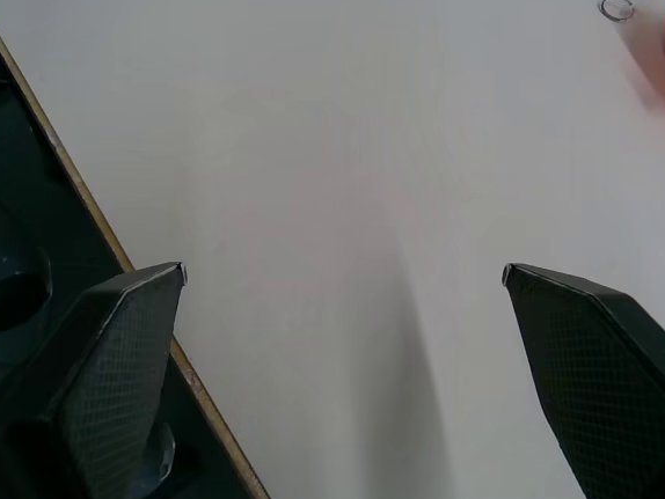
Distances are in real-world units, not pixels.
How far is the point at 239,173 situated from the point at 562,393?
12.1 cm

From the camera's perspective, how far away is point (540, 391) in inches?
3.47

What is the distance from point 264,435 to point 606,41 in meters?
0.244

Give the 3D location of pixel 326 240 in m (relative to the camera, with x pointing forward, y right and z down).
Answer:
(0.154, -0.002, -0.003)

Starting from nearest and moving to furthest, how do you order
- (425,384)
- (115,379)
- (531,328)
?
(115,379) → (531,328) → (425,384)

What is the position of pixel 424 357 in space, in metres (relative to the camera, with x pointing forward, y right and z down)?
(0.142, 0.028, 0.033)

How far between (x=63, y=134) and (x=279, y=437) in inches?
4.97

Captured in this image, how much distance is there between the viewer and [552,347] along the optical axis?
0.083m

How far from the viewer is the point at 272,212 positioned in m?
0.156

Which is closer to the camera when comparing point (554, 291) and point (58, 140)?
point (554, 291)

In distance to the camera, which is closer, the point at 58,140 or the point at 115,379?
the point at 115,379

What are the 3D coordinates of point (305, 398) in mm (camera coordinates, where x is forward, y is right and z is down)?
(129, -8, 42)

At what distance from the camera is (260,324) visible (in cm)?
13.6

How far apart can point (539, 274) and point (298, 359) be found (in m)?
0.072

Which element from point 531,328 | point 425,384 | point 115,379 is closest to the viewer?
point 115,379

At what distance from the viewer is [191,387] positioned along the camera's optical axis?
0.416 ft

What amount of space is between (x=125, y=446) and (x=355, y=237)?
0.103m

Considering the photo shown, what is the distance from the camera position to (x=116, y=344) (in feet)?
0.213

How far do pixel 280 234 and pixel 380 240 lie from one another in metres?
0.034

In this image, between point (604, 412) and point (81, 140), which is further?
point (81, 140)

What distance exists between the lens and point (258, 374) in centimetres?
12.9

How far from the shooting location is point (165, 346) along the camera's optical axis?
8.6 cm

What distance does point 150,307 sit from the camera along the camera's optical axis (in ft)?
0.258
